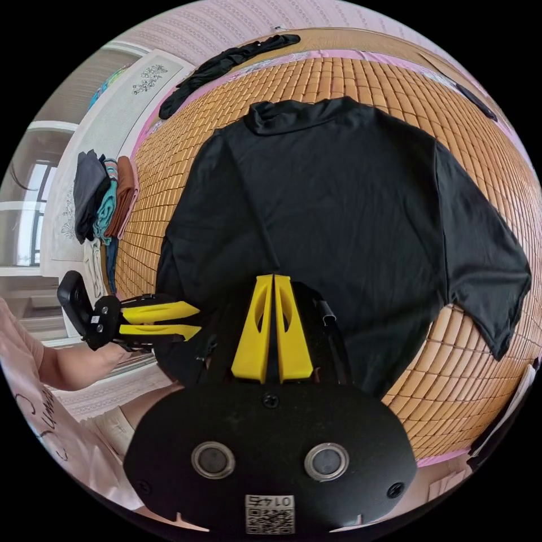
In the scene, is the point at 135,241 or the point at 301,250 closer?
the point at 301,250

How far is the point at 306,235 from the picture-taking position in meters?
0.179

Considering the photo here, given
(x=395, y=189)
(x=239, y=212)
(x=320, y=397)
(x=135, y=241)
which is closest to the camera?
(x=320, y=397)

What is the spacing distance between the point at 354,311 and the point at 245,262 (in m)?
0.147

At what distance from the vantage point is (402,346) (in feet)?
0.407

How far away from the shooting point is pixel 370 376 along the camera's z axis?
138 mm

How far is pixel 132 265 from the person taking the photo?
410 millimetres

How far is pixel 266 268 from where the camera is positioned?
0.196 m

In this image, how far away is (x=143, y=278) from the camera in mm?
362

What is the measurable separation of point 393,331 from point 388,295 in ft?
0.129

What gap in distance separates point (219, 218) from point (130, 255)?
46.3 cm

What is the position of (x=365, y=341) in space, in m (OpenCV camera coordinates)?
(0.101, 0.071, 0.144)

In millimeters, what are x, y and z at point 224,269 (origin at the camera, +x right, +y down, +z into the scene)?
(-67, -9, 222)

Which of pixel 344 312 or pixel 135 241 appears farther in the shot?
pixel 135 241

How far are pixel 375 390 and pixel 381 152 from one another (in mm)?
289

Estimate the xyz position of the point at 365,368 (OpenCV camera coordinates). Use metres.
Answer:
(0.106, 0.104, 0.141)

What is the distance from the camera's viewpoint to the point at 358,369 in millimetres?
145

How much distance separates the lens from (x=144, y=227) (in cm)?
37.2

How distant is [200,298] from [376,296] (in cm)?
24.5

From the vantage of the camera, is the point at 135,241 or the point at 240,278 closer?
the point at 240,278

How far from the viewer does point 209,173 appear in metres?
0.241

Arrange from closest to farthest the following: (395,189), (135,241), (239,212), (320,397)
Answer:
(320,397), (395,189), (239,212), (135,241)

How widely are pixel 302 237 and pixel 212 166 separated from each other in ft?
0.728
